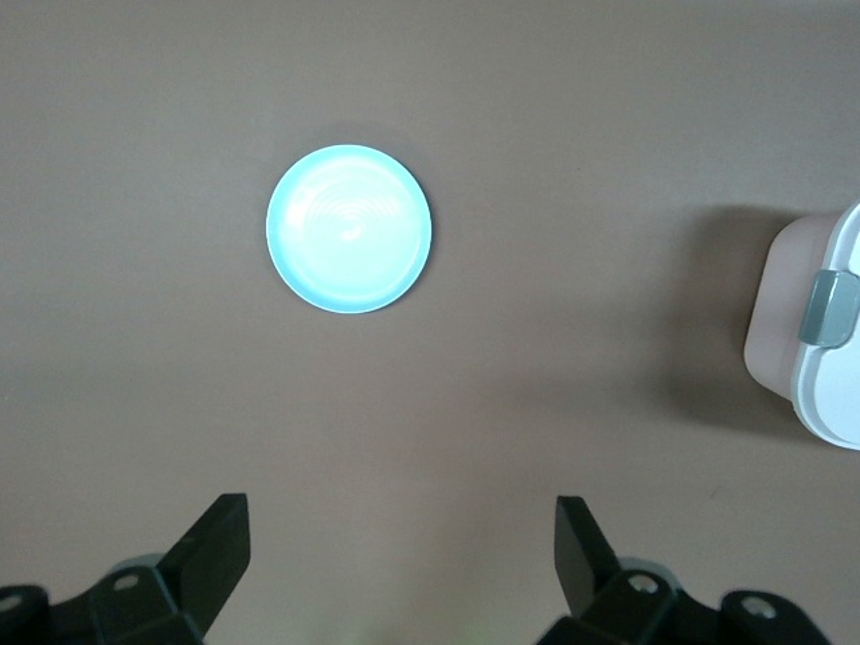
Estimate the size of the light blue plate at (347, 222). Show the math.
Actual span: about 18.4 cm
Opposite edges: (348, 145), (348, 312)
Apparent span = 312 - 145 = 167 px
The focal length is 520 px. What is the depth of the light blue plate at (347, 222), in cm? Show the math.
Depth = focal length * actual span / apparent span = 520 * 18.4 / 167 = 57.3 cm
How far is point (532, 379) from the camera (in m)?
0.616
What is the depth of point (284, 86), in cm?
57.3
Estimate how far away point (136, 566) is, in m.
0.109
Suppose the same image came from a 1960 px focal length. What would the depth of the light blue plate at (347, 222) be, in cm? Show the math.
Depth = focal length * actual span / apparent span = 1960 * 18.4 / 167 = 216.0 cm
